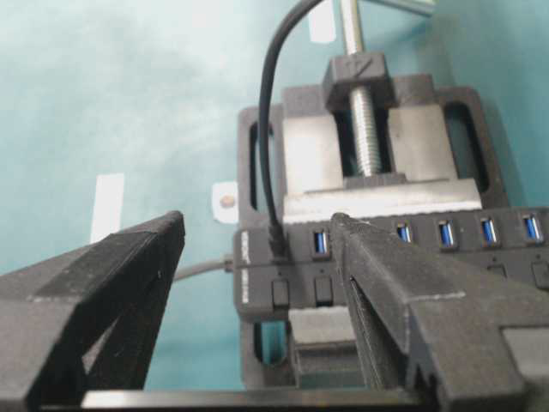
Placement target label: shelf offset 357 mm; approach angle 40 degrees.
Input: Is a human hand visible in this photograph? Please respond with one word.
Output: No
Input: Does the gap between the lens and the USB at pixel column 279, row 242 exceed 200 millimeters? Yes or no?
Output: yes
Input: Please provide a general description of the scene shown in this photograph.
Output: A black USB hub with blue ports is held in a metal vise that rests on a teal surface. A black cable is plugged into the hub, and a grey cable extends from its left end. The dark jaws of a gripper occupy the lower part of the view.
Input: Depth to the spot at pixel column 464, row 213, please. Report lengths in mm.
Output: about 278 millimeters
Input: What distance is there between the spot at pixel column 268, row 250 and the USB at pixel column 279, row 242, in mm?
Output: about 15 millimeters
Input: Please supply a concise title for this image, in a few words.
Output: Gripper Facing a Clamped USB Hub
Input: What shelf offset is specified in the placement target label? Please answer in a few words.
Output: 357 mm
